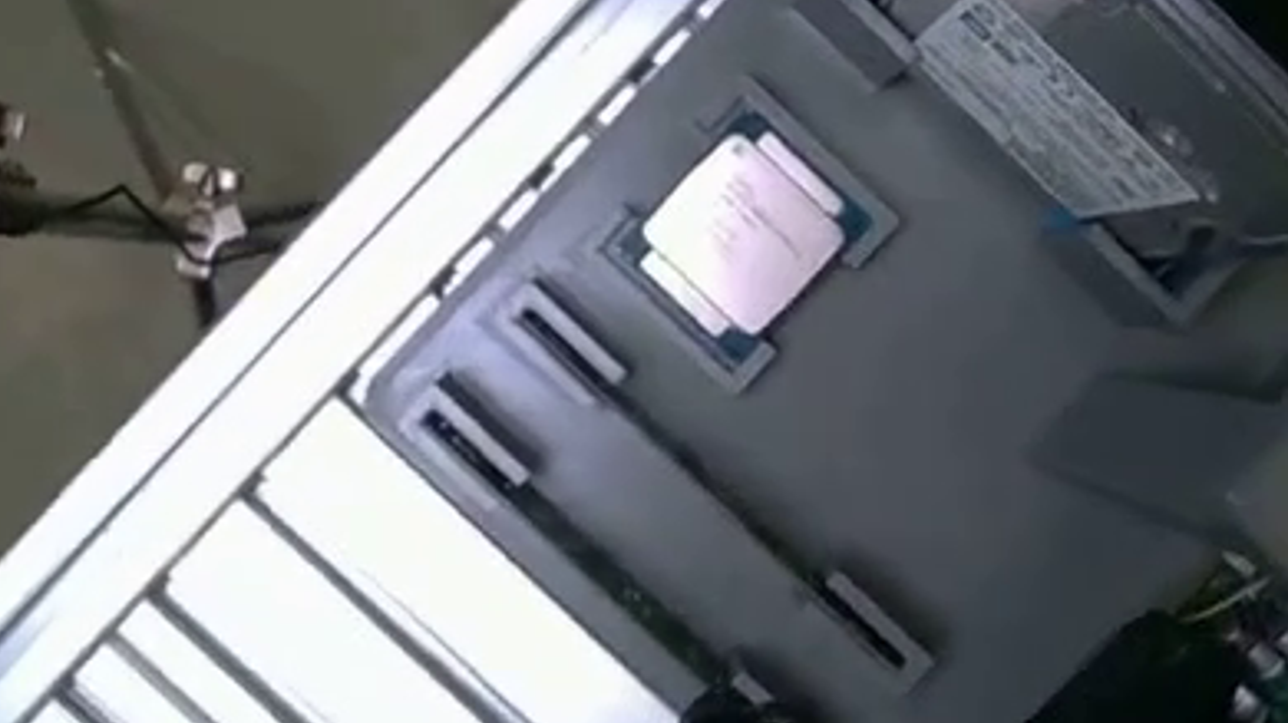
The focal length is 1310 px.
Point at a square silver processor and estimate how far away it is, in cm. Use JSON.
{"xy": [748, 229], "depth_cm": 33.9}
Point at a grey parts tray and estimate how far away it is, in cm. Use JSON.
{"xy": [807, 503], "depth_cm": 35.4}
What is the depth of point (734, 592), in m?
0.354
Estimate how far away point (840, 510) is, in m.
0.354
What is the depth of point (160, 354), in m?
1.220
